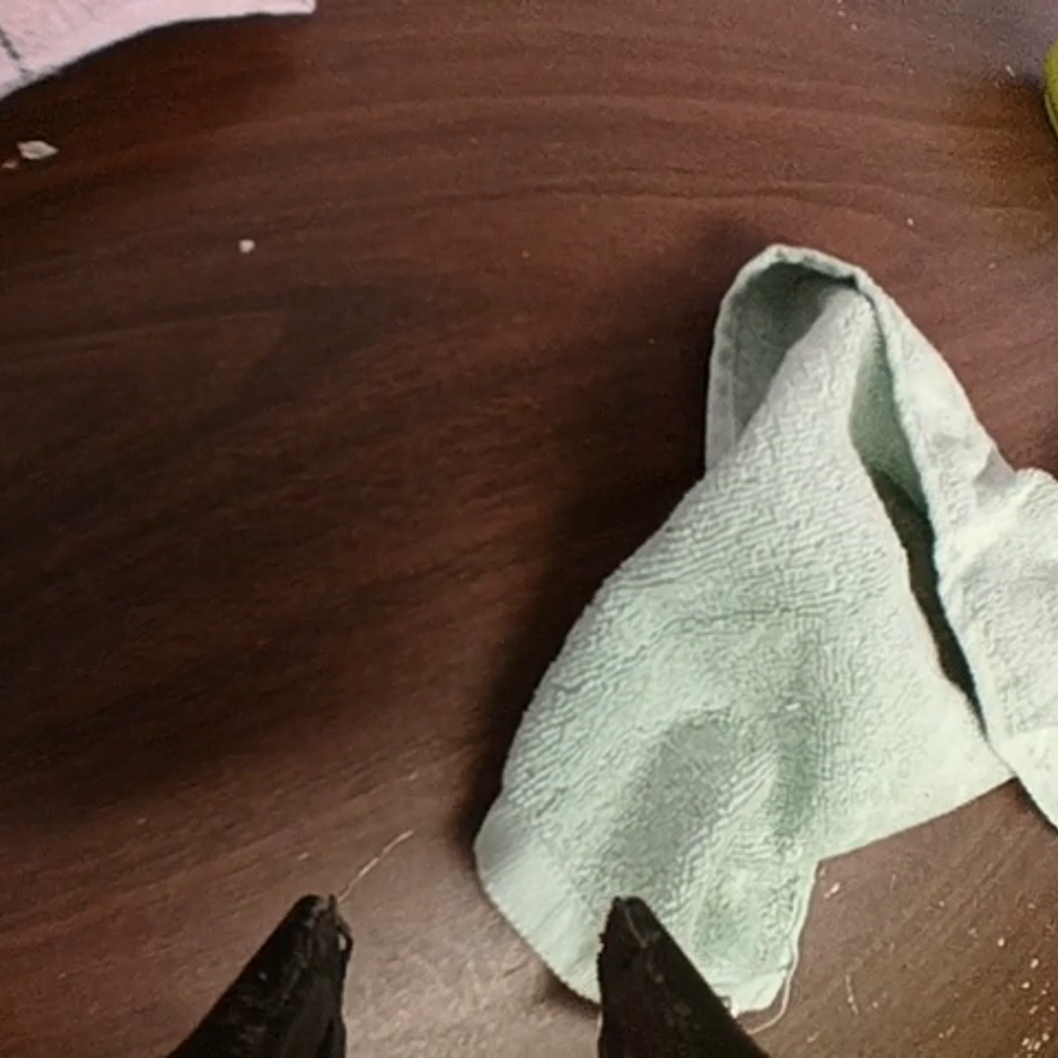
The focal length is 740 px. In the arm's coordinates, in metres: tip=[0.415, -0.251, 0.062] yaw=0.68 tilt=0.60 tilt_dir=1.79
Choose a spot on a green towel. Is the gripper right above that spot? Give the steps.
Green towel: pixel (876, 622)
Where the gripper would land: (395, 839)
Error right in the picture ~ 0.089 m
Error up in the picture ~ 0.043 m
Picture right, in the arm's axes = (cos(yaw), sin(yaw)) = (cos(0.68), sin(0.68)) = (0.778, 0.629)
Picture up, in the arm's axes = (-sin(yaw), cos(yaw)) = (-0.629, 0.778)
Move = error right * picture right + error up * picture up = 0.089 * (0.778, 0.629) + 0.043 * (-0.629, 0.778) = (0.042, 0.089) m
New position = tip + move = (0.415, -0.251) + (0.042, 0.089) = (0.457, -0.162) m
Distance to move = sqrt(0.042**2 + 0.089**2) = 0.098 m
Lined up (within 0.02 m)? 0.098 >= 0.02, so no
